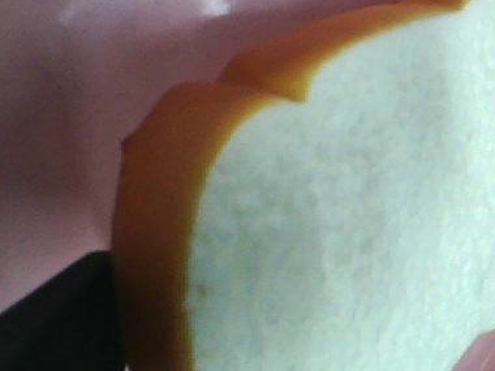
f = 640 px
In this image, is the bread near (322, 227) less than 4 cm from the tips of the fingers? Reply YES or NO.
YES

